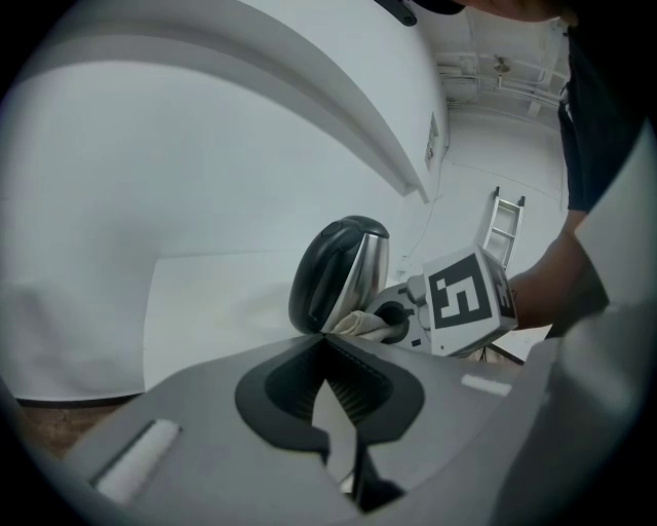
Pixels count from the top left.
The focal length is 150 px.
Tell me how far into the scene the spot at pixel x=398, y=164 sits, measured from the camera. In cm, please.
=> 96.2 centimeters
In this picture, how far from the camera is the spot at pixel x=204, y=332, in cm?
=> 19.8 centimeters
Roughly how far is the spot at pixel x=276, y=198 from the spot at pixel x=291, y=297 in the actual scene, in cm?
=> 45.5 centimeters
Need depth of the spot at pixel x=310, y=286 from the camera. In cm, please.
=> 17.8 centimeters
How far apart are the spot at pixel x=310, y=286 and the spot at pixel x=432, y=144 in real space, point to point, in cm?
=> 195.1 centimeters
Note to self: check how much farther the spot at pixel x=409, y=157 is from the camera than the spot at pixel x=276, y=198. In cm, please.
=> 28.1 centimeters
